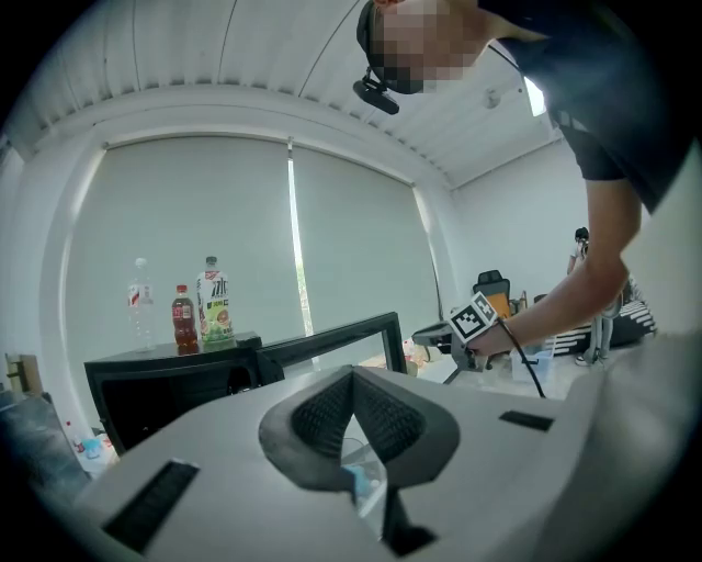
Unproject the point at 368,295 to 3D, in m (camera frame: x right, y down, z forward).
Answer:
(0.175, 0.089, 1.371)

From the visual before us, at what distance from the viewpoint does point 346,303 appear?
1247mm

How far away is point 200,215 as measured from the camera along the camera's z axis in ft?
2.642

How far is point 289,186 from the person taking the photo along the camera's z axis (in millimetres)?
1153

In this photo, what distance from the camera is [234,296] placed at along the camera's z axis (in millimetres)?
869

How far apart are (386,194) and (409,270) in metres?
0.913

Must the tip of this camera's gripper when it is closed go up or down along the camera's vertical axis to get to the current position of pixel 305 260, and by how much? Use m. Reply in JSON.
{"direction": "up", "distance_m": 0.225}

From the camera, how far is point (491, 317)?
273 millimetres

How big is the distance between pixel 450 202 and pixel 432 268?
1324 millimetres

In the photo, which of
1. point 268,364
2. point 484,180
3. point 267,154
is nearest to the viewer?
point 268,364

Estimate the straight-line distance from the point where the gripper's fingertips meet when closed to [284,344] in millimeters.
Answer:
214

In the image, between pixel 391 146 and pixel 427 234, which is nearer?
pixel 391 146

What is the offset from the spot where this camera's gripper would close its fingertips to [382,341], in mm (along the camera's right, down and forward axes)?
(93, 108, 343)

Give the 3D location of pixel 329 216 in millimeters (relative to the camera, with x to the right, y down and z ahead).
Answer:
(-142, -561, 1299)

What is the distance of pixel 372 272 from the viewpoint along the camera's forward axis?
143.5cm

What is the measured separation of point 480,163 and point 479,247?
4.608 feet

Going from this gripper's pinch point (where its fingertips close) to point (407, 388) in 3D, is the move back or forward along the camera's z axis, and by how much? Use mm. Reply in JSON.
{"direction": "back", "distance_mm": 34}

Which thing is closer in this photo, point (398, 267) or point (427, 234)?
point (398, 267)

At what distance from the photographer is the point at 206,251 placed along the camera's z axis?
0.814m

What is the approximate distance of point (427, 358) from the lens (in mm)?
1427

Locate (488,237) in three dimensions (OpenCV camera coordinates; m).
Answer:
(2.203, -0.741, 2.071)

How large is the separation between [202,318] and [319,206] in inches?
46.71

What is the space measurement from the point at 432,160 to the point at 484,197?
1026mm

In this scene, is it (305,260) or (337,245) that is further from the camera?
(337,245)

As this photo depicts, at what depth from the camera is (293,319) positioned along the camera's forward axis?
1029mm

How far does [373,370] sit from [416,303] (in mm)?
1767

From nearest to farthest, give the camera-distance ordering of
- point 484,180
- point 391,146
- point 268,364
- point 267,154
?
point 268,364 < point 267,154 < point 391,146 < point 484,180
